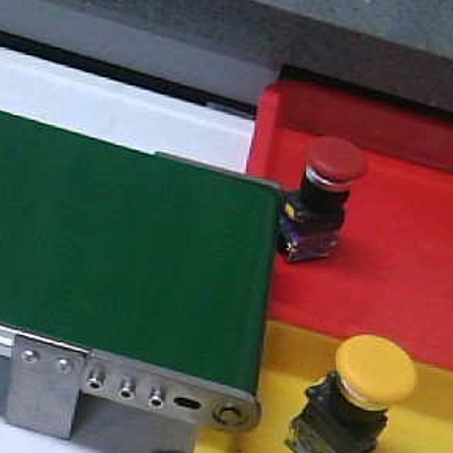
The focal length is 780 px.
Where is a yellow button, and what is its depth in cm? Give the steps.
Position in the image: (374, 366)
Opposite edges: (336, 370), (414, 370)
Size in pixels = 414 - 336 = 78 px
Actual size ~ 3.6 cm
Depth = focal length * actual size / size in pixels = 780 * 3.6 / 78 = 36.0 cm
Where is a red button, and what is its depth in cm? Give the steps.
Position in the image: (335, 158)
Opposite edges: (310, 146), (362, 173)
Size in pixels = sqrt((362 - 310)**2 + (173 - 146)**2) = 59 px
Actual size ~ 3.5 cm
Depth = focal length * actual size / size in pixels = 780 * 3.5 / 59 = 46.3 cm
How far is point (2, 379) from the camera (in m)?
0.408
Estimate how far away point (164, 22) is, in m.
0.565
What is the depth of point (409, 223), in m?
0.556
